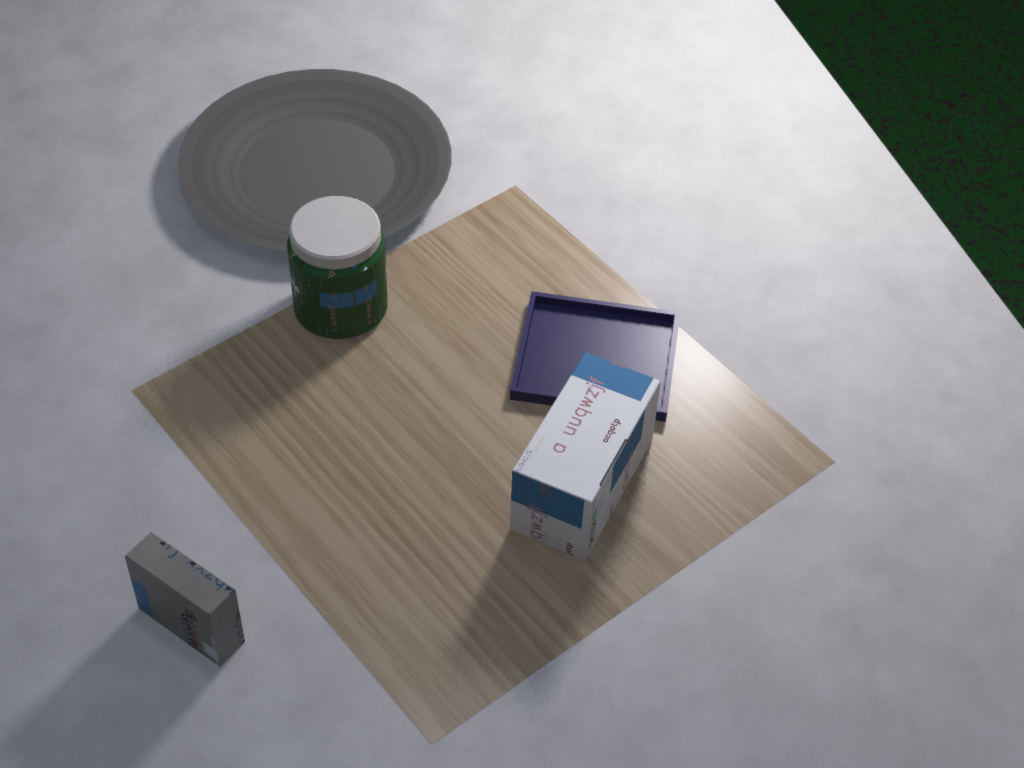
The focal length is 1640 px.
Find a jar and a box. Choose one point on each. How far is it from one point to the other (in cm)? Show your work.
Jar: at (337, 267), depth ≈ 134.3 cm
Box: at (583, 455), depth ≈ 124.1 cm
Gap across the image ≈ 24.8 cm
Depth gap = 134.3 − 124.1 = 10.2 cm
Straight-line distance = √(gap across the image² + depth gap²) = √(24.8² + 10.2²) = 26.8 cm
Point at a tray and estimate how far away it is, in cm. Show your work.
Pixel: (595, 333)
Opposite edges: (520, 345), (673, 366)
Size in the image = √((673 − 520)² + (366 − 345)²) = 154 px
Real size ≈ 13.2 cm
Distance = focal length × real size ÷ size in the image = 1640 × 13.2 ÷ 154 = 140.6 cm
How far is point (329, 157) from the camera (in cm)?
155.7
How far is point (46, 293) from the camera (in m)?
1.439
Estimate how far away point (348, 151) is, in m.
1.563
